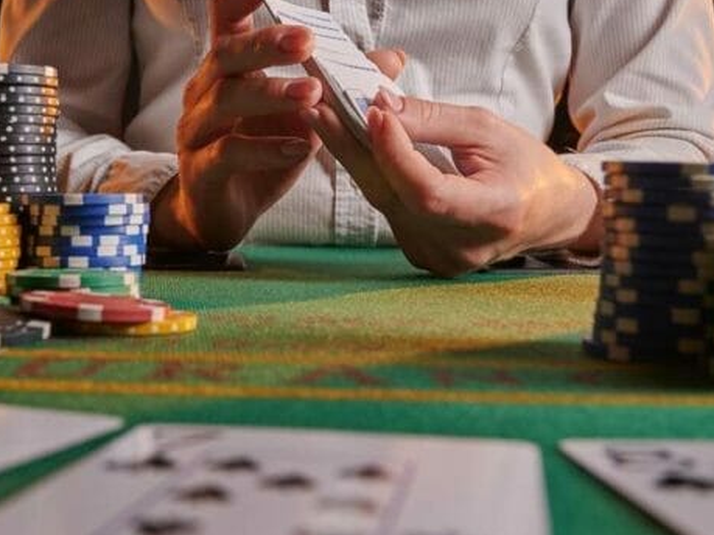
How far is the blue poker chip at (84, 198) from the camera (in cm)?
45.7
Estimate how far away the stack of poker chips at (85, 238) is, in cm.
45.8
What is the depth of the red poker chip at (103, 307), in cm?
37.5
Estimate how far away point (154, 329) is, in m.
0.38
